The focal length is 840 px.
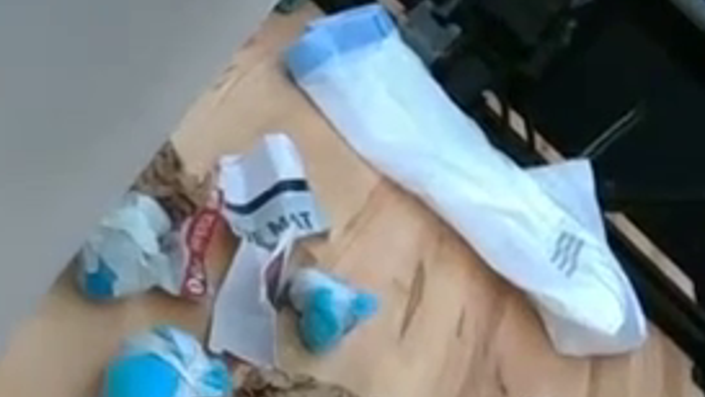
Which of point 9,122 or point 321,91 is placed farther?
point 321,91

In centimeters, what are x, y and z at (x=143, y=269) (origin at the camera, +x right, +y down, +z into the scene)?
(-9.4, 3.2, 37.0)

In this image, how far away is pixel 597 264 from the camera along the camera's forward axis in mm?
690

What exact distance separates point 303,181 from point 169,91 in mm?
308

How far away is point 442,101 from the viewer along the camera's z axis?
75.0 centimetres

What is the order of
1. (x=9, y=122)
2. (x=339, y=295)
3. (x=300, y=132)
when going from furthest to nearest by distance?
(x=300, y=132) → (x=339, y=295) → (x=9, y=122)

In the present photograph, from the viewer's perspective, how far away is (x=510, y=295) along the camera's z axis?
65.2cm

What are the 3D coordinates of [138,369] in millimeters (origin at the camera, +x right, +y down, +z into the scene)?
(-87, 69, 328)

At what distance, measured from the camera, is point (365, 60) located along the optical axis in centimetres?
70.3

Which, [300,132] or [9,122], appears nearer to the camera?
[9,122]

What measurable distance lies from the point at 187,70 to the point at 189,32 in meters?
0.014

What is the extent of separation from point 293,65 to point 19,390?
38.9cm

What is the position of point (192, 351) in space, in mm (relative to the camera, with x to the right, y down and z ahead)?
(-68, 65, 348)

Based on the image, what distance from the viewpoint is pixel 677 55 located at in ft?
3.725

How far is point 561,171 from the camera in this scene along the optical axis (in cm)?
78.4

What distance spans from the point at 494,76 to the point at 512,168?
0.335ft

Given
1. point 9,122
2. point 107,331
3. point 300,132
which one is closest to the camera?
point 9,122

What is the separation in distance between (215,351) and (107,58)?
0.778 ft

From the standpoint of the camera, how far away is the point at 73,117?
0.641ft

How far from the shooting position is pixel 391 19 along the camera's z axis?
83.6cm

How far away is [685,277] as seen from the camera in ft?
3.102

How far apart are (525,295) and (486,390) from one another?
0.146m
